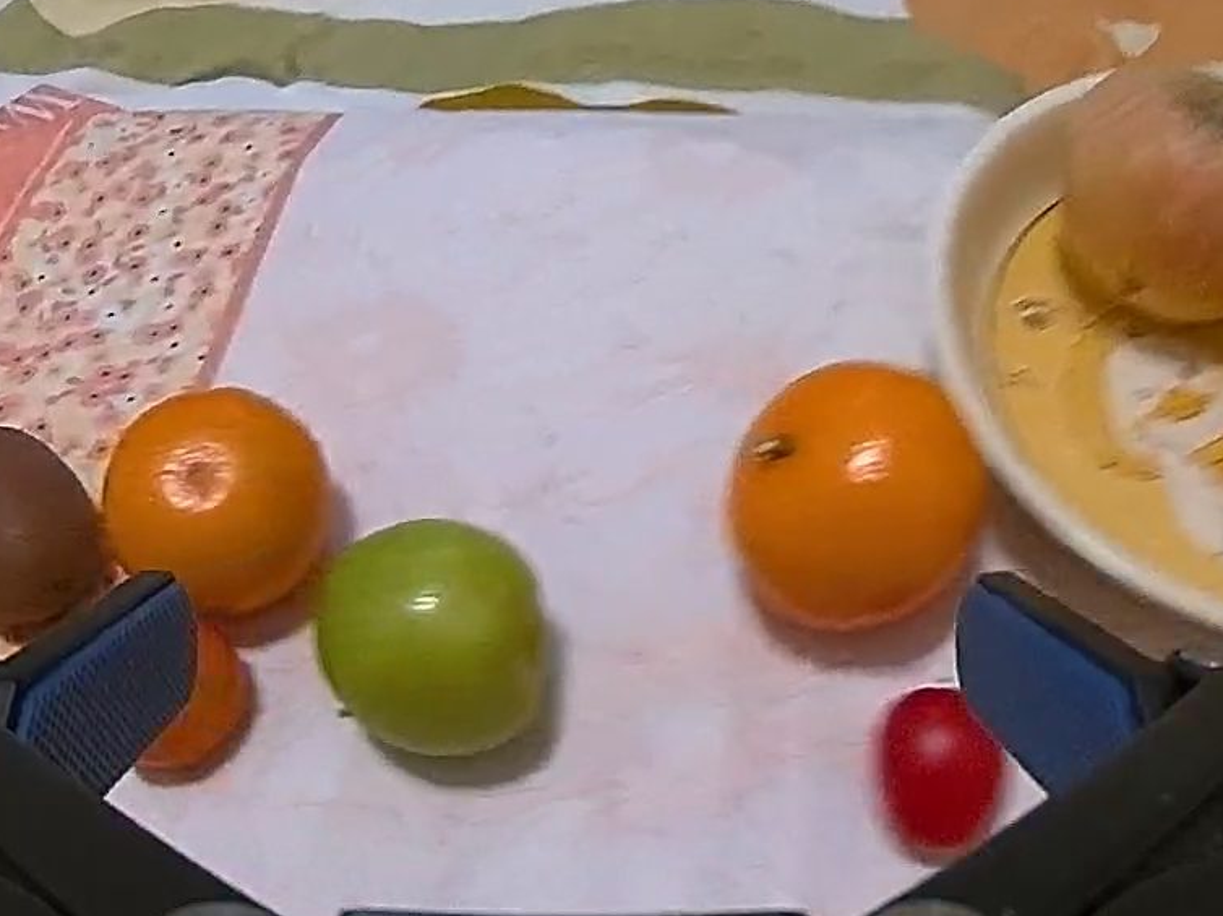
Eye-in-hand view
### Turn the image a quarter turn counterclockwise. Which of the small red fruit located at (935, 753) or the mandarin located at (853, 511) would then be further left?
The mandarin.

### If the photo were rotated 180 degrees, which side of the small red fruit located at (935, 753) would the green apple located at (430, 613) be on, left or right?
Right.

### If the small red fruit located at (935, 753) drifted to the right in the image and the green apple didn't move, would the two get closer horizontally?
No.

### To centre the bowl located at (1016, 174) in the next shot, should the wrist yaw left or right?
Right.

